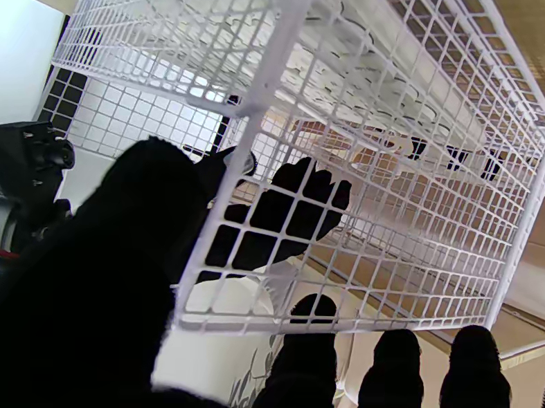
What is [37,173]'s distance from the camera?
0.779 feet

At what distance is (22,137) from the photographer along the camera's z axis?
231mm

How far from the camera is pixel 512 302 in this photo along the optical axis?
0.396 m

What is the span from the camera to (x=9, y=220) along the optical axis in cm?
24.1

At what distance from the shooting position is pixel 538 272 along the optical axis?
0.386 metres

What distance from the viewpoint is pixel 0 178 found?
0.232m

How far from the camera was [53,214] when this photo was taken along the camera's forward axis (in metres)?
0.256
